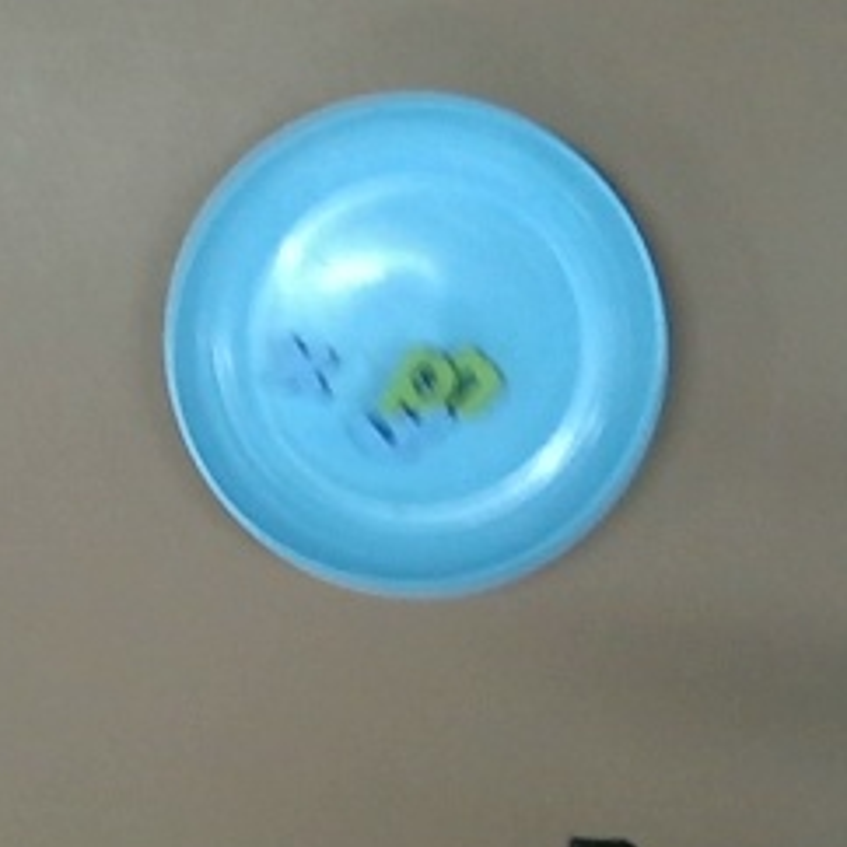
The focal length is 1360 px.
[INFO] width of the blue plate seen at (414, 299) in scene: 201 millimetres
